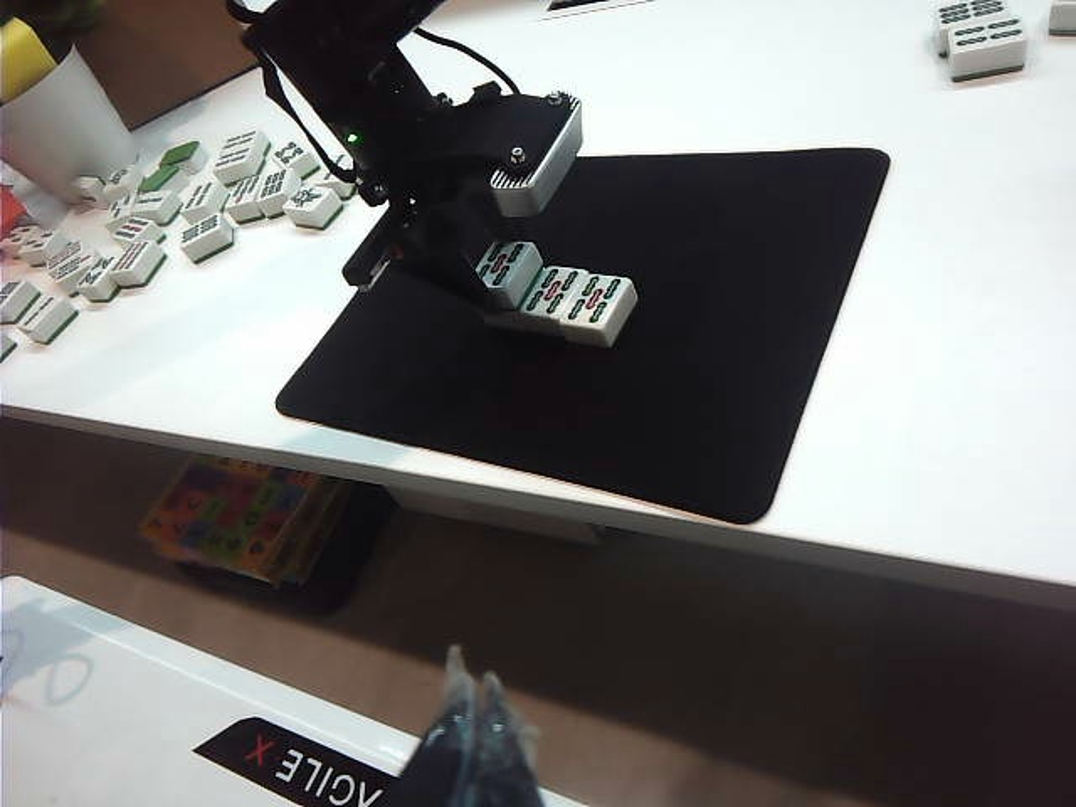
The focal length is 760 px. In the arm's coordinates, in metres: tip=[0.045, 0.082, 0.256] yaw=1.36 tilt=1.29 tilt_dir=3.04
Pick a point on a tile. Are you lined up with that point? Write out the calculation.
Tile: at (506, 269)
Spot straight below the gripper: below the picture
Gap right in the picture: about -0.097 m
Gap up in the picture: about 0.349 m
Picture right, in the arm's axes = (cos(yaw), sin(yaw)) = (cos(1.36), sin(1.36)) = (0.209, 0.978)
Picture up, in the arm's axes = (-sin(yaw), cos(yaw)) = (-0.978, 0.209)
Move = gap right * picture right + gap up * picture up = -0.097 * (0.209, 0.978) + 0.349 * (-0.978, 0.209) = (-0.362, -0.022) m
New position = tip + move = (0.045, 0.082) + (-0.362, -0.022) = (-0.317, 0.060) m
Length of the move = sqrt((-0.362)^2 + (-0.022)^2) = 0.363 m
Lined up (within 0.02 m)? 0.363 >= 0.02, so no
